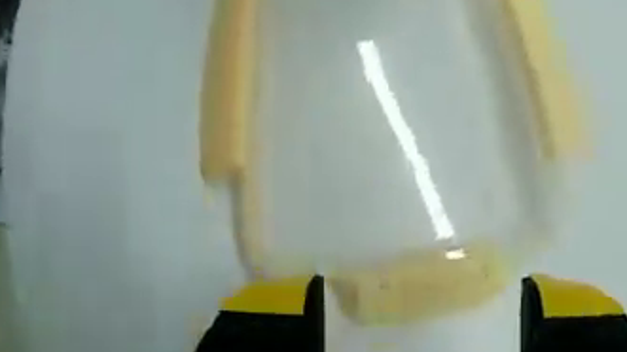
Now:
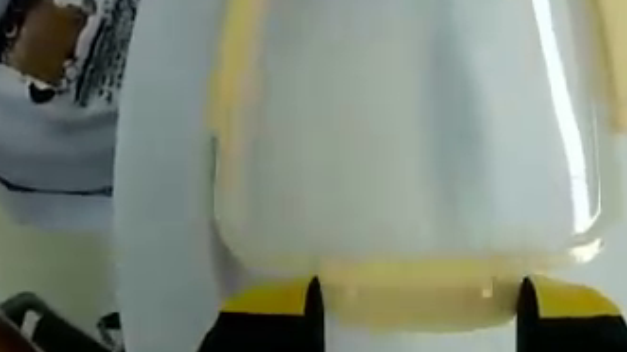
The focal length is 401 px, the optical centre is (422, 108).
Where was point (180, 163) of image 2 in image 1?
[99, 1]
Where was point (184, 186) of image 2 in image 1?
[102, 20]
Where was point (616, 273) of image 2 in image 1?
[574, 61]
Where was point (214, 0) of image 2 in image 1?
out of view
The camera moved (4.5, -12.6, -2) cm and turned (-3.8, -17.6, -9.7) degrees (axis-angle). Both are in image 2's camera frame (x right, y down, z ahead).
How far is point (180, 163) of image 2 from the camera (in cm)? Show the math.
In image 1: (99, 1)
Lens distortion: too large to triangulate
Estimated depth ≈ 21.3 cm
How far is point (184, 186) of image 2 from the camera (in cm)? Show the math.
In image 1: (102, 20)
Lens distortion: too large to triangulate
Estimated depth ≈ 20.9 cm
